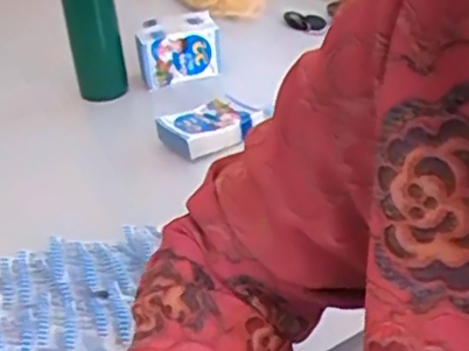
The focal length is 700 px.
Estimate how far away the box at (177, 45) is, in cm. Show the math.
Opposite edges: (137, 56), (218, 42)
True size ≈ 11.7 cm
Size in the image = sqrt((218 - 137)^2 + (56 - 42)^2) = 82 px
Depth = focal length * true size / size in the image = 700 * 11.7 / 82 = 99.9 cm
